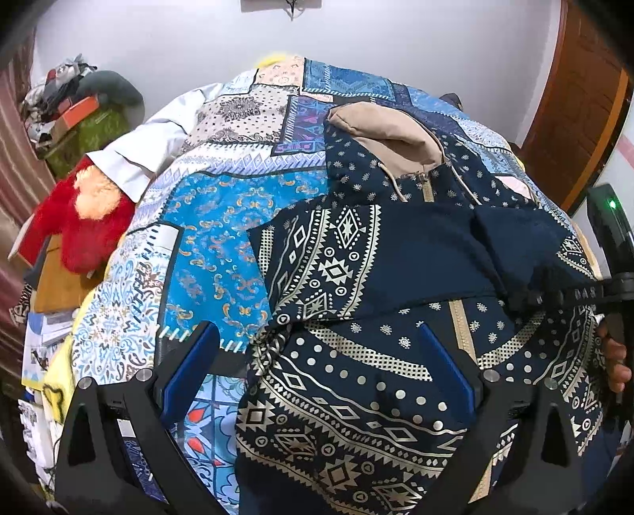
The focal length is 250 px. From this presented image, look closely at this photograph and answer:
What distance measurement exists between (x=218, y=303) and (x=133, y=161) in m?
0.383

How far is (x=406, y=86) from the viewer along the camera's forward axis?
1.886ft

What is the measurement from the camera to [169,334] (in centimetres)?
19.3

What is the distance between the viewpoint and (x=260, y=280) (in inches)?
11.59

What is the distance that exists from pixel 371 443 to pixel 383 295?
15.0 cm

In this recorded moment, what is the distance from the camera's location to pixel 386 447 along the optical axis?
14.3 centimetres

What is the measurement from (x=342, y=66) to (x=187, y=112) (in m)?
1.073

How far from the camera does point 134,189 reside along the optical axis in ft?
1.155

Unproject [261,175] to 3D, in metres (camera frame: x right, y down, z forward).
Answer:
(-0.087, -0.128, 0.359)

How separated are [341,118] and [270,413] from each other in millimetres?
418

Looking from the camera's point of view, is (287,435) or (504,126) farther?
(504,126)

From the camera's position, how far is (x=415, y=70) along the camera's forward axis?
1.119 meters

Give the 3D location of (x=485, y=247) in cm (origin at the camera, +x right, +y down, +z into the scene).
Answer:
(19.9, -1.1, 23.8)

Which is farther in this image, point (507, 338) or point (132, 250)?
point (132, 250)

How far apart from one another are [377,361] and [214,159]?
39.9 cm

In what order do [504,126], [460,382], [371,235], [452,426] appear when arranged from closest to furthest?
1. [460,382]
2. [452,426]
3. [371,235]
4. [504,126]

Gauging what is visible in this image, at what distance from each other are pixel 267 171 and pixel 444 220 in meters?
0.269

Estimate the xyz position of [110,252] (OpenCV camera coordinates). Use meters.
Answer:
(-0.346, -0.007, 0.299)

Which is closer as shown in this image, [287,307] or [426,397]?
[426,397]

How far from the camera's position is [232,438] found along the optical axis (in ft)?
0.575

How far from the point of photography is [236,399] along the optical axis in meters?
0.204

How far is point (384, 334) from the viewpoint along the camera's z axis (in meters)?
0.220

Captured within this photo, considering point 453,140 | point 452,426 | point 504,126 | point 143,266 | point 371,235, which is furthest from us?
point 504,126
